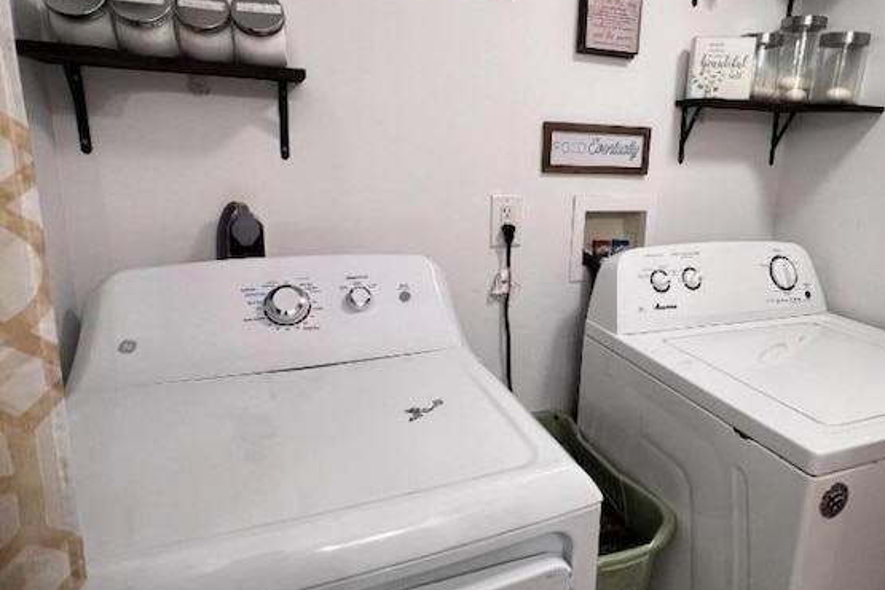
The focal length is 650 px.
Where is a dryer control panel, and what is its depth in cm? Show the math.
Pixel: (260, 316)
Opposite edges: (82, 335), (448, 297)
Apparent span = √((448 − 82)² + (335 − 297)²) = 368 px
Actual span ≈ 55.9 cm
Distance = focal length × actual span / apparent span = 650 × 55.9 / 368 = 98.7 cm
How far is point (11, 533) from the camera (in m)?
0.473
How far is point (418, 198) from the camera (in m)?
1.244
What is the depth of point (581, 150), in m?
1.346
